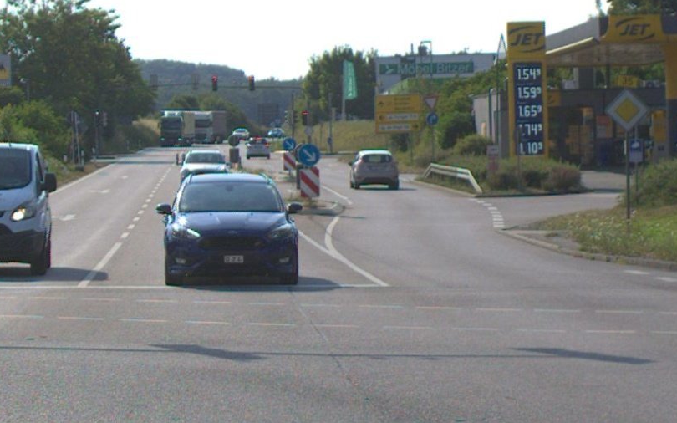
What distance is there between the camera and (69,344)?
25.8 metres

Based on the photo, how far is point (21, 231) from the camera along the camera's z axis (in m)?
41.1

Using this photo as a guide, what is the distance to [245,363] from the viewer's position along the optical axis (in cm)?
2344

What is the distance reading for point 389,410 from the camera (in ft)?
62.3

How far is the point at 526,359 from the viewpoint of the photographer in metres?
24.0

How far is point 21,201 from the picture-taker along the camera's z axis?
4116cm
